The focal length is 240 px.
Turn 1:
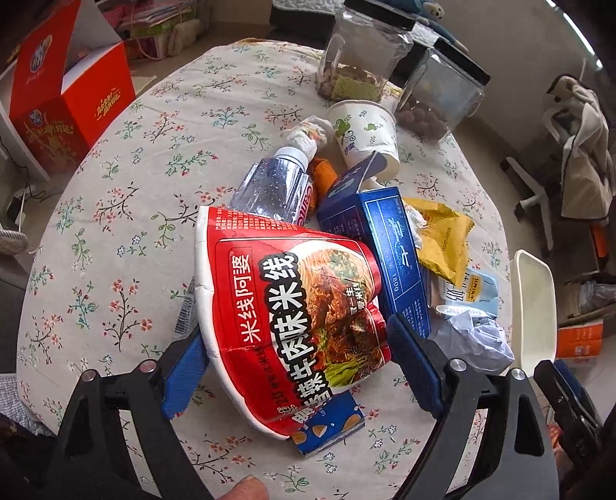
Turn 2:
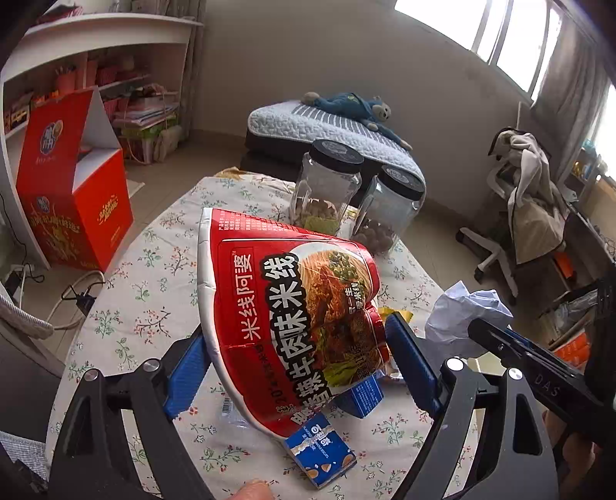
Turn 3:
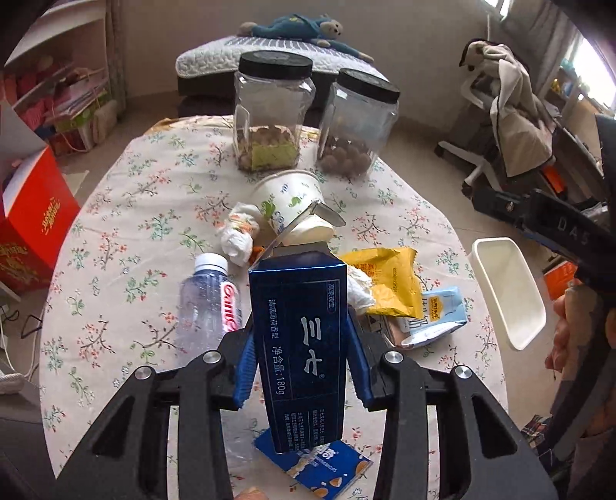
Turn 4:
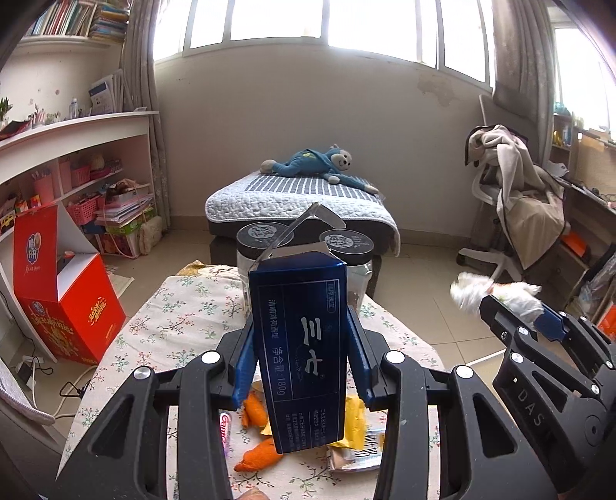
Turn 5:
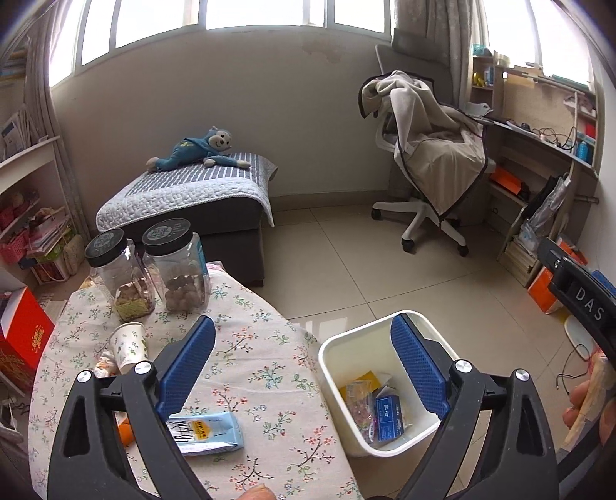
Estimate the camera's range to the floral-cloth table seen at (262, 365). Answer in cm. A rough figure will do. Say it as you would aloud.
thirty-three centimetres

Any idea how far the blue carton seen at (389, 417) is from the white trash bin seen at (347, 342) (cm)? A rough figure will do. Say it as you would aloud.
twenty-three centimetres

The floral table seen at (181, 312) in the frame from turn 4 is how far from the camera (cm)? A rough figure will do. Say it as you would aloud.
forty-two centimetres

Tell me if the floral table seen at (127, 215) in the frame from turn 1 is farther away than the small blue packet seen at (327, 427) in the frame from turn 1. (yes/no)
yes

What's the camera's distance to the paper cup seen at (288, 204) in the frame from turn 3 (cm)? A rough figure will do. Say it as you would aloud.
twenty-four centimetres

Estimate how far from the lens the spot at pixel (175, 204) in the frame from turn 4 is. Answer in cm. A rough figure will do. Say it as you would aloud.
one hundred twenty-six centimetres

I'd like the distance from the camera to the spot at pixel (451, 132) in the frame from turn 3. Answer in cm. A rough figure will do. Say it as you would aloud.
one hundred seventeen centimetres

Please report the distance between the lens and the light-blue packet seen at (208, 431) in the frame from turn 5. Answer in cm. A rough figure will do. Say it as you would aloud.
twenty-two centimetres

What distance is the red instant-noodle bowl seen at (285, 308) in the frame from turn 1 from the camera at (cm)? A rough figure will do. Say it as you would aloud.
ten centimetres

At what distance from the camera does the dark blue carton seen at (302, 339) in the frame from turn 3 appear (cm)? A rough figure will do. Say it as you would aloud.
nine centimetres

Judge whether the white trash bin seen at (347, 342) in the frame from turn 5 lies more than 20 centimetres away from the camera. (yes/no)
yes

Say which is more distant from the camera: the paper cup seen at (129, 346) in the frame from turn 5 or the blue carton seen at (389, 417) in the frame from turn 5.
the blue carton

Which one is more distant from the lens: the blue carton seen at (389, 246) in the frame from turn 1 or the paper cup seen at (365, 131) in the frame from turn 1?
the paper cup

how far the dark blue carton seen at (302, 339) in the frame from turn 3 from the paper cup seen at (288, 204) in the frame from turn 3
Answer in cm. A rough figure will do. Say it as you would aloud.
seventeen centimetres

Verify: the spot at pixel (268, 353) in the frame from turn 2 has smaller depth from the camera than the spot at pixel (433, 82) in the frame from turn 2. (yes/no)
yes

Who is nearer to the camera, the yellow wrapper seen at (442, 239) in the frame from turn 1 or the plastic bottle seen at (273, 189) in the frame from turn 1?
the plastic bottle

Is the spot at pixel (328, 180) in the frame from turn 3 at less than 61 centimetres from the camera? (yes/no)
yes

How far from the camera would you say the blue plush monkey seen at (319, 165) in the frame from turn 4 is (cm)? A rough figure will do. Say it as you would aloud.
eighty-nine centimetres

